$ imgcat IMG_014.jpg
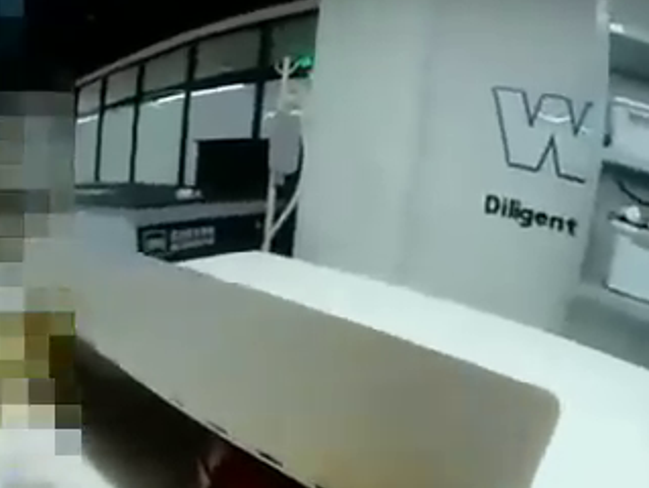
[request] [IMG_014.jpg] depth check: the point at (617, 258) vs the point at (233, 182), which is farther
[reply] point at (233, 182)
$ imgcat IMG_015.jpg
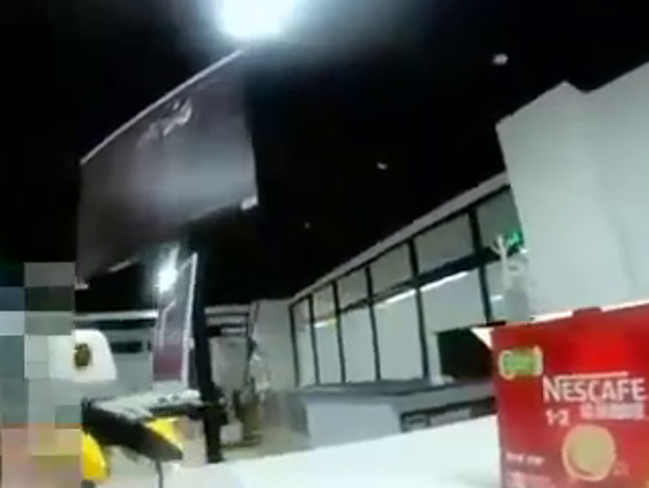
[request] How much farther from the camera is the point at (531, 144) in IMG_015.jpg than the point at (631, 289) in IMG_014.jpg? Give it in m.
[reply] 1.24
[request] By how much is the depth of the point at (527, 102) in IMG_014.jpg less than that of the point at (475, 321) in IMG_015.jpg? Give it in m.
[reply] 1.82
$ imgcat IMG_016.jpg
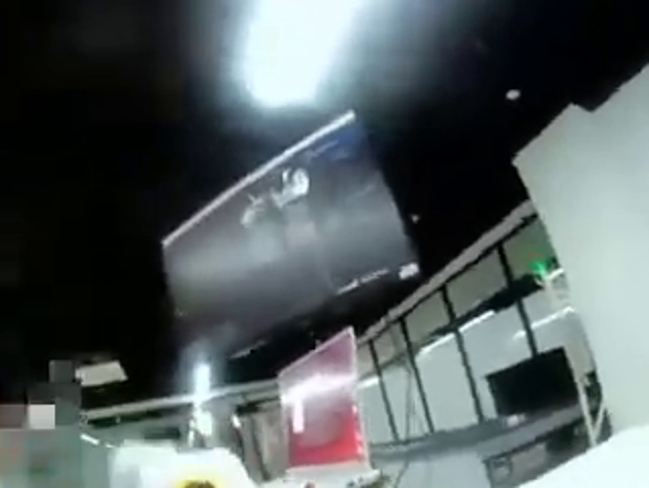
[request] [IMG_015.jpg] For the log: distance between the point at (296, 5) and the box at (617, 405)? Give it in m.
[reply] 2.24
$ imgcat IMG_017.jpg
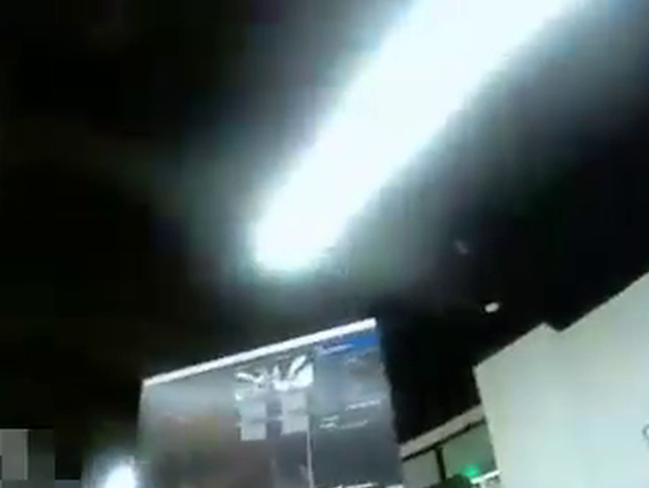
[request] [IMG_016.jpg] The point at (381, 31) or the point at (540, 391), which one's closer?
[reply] point at (381, 31)
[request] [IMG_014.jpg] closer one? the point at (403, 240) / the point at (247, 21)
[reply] point at (403, 240)
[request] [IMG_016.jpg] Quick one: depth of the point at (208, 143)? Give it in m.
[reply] 2.39
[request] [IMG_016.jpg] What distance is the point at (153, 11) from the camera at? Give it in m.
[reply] 1.61
